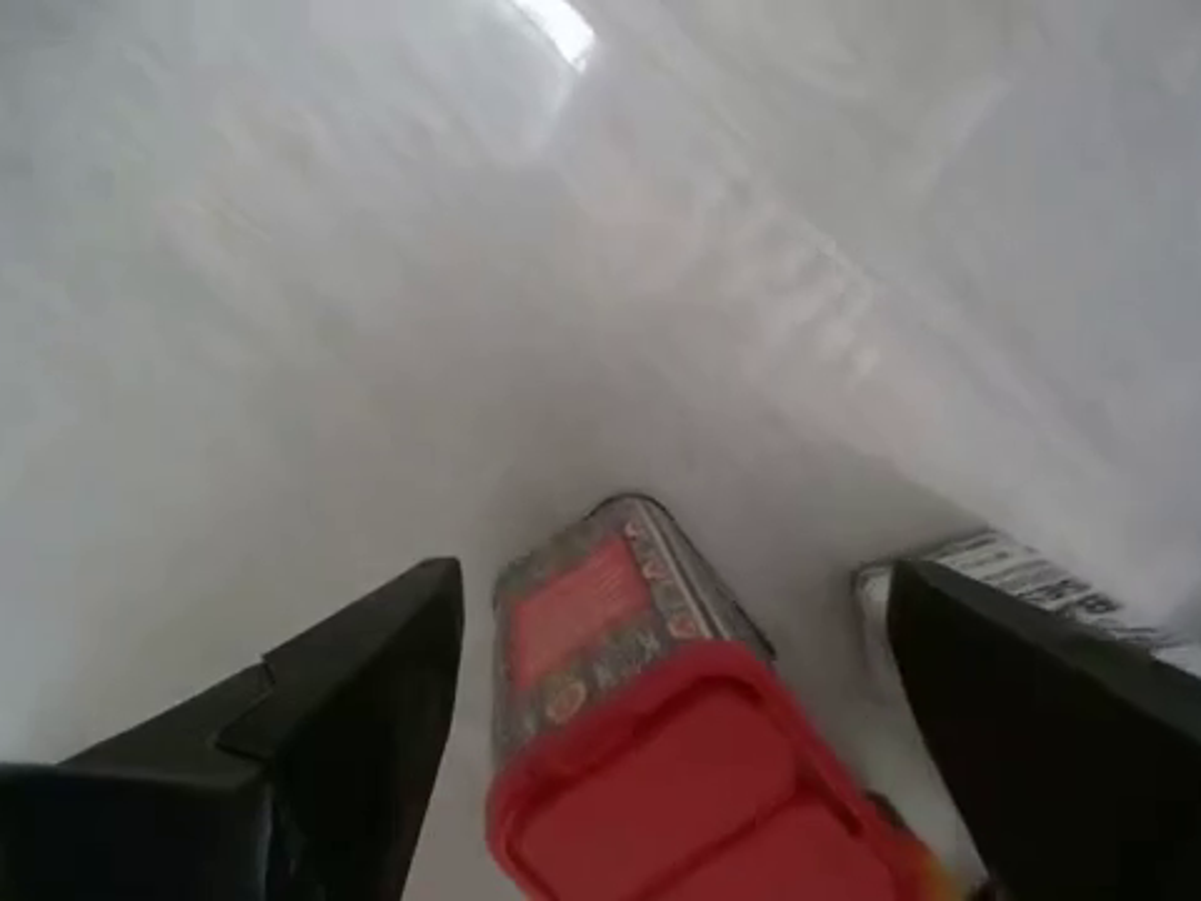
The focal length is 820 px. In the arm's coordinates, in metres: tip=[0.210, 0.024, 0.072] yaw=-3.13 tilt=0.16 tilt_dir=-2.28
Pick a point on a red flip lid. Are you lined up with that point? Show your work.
Red flip lid: at (646, 714)
Going straight down, the gripper lands at: (613, 457)
Offset right in the picture ≈ -0.006 m, ignoring height (the point only appears right of the landing spot because of the viewpoint)
Offset up in the picture ≈ -0.014 m
Picture right, in the arm's axes = (cos(yaw), sin(yaw)) = (cos(-3.13), sin(-3.13)) = (-1.000, -0.012)
Picture up, in the arm's axes = (-sin(yaw), cos(yaw)) = (0.012, -1.000)
Move = offset right × picture right + offset up × picture up = -0.006 × (-1.000, -0.012) + (-0.014) × (0.012, -1.000) = (0.006, 0.014) m
Goal = tip + move = (0.210, 0.024) + (0.006, 0.014) = (0.216, 0.038) m
Length of the move = √(0.006² + 0.014²) = 0.015 m
Lined up (within 0.02 m)? 0.015 < 0.02, so yes
